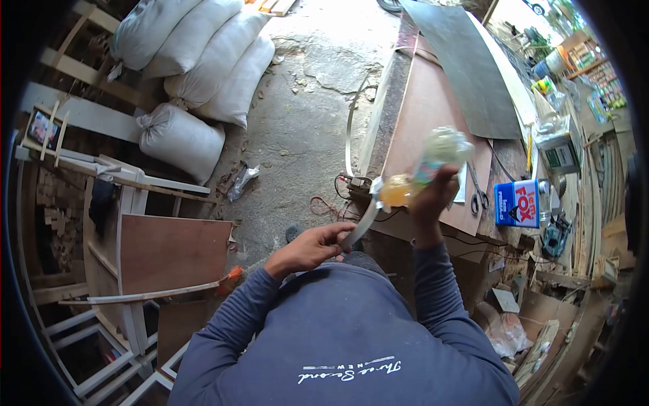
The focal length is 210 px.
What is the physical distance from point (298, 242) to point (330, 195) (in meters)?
1.07

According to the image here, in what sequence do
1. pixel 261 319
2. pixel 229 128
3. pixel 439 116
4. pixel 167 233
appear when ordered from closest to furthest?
1. pixel 261 319
2. pixel 439 116
3. pixel 167 233
4. pixel 229 128

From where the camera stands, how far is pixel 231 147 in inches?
56.14

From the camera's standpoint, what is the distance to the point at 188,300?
1.52 meters

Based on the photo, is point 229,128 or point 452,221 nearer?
point 452,221

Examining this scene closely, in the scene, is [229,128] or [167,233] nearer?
[167,233]

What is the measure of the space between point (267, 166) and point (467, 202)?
4.124ft

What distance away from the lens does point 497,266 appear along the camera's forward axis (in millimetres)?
1401

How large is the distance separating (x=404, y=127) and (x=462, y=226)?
398 mm

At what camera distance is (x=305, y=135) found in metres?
1.42

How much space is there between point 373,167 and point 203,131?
3.758ft

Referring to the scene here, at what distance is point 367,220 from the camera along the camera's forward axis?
15.90 inches

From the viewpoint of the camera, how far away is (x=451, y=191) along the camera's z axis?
257mm

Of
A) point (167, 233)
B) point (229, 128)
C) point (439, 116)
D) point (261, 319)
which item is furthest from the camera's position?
point (229, 128)

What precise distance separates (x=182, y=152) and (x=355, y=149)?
1.14 metres

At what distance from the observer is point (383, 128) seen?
634 millimetres

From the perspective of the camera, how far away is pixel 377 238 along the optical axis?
142.9 cm

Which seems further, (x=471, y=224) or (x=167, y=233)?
(x=167, y=233)

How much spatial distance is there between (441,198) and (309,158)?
1.24 metres

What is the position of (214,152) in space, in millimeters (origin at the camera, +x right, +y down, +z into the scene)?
(-784, -367, 1298)

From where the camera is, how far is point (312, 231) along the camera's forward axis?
38.2 centimetres

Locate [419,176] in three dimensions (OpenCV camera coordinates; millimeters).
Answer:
(132, -39, 266)

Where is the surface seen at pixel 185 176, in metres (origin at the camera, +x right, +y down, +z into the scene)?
(-1.019, -0.202, 1.274)
